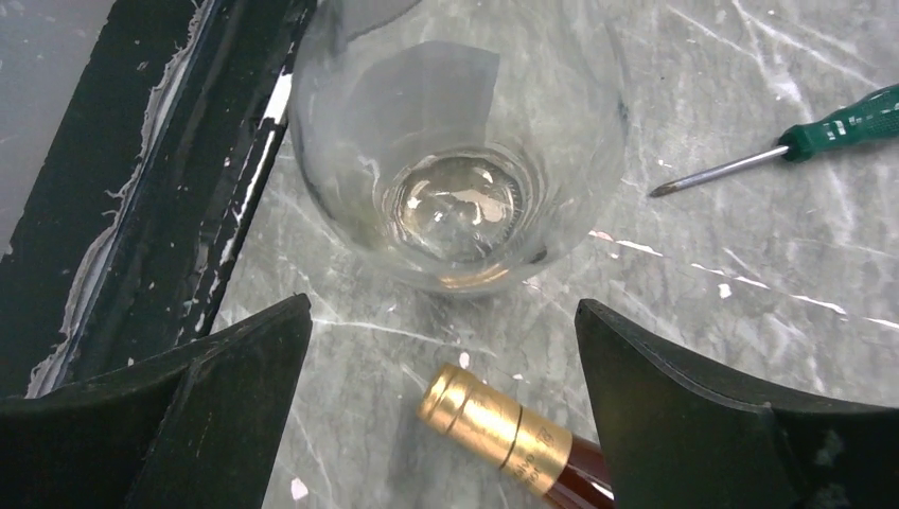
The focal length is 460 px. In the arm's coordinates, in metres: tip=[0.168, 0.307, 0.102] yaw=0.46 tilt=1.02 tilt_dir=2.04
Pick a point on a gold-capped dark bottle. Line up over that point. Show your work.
Gold-capped dark bottle: at (553, 460)
Spot straight below the gripper: (450, 315)
Offset right in the picture ≈ 0.044 m
Offset up in the picture ≈ -0.058 m
Picture right, in the arm's axes = (cos(yaw), sin(yaw)) = (cos(0.46), sin(0.46)) = (0.896, 0.444)
Picture up, in the arm's axes = (-sin(yaw), cos(yaw)) = (-0.444, 0.896)
Move = offset right * picture right + offset up * picture up = 0.044 * (0.896, 0.444) + (-0.058) * (-0.444, 0.896) = (0.065, -0.032) m
Target = tip + move = (0.168, 0.307) + (0.065, -0.032) = (0.233, 0.275) m
Distance to move = sqrt(0.065^2 + (-0.032)^2) = 0.072 m
Lined up before the move (within 0.02 m)? 0.072 >= 0.02, so no
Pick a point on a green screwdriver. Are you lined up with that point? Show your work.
Green screwdriver: at (863, 122)
Spot straight below the gripper: (450, 315)
Offset right in the picture ≈ 0.210 m
Offset up in the picture ≈ 0.098 m
Picture right, in the arm's axes = (cos(yaw), sin(yaw)) = (cos(0.46), sin(0.46)) = (0.896, 0.444)
Picture up, in the arm's axes = (-sin(yaw), cos(yaw)) = (-0.444, 0.896)
Move = offset right * picture right + offset up * picture up = 0.210 * (0.896, 0.444) + 0.098 * (-0.444, 0.896) = (0.145, 0.181) m
Target = tip + move = (0.168, 0.307) + (0.145, 0.181) = (0.313, 0.488) m
Distance to move = sqrt(0.145^2 + 0.181^2) = 0.232 m
Lined up (within 0.02 m)? 0.232 >= 0.02, so no
